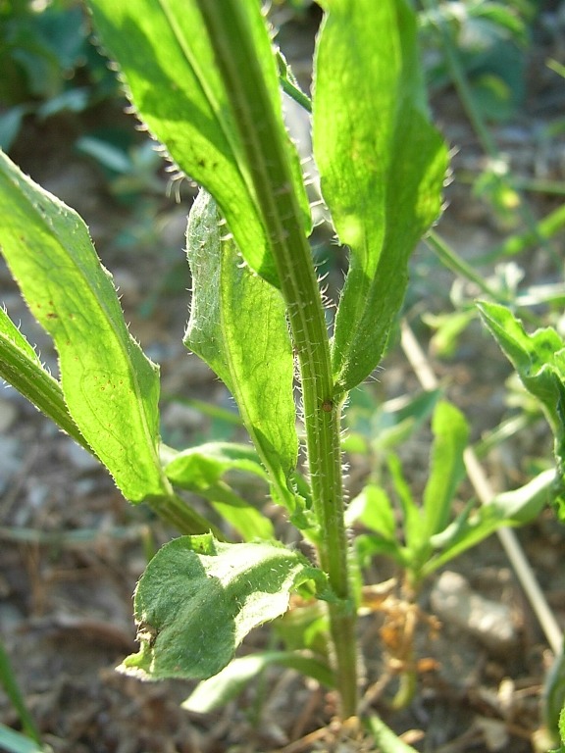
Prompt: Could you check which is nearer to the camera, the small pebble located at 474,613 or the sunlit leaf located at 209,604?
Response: The sunlit leaf.

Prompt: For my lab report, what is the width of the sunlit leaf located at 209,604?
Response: 2 cm.

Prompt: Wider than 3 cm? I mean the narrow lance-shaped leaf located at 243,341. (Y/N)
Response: N.

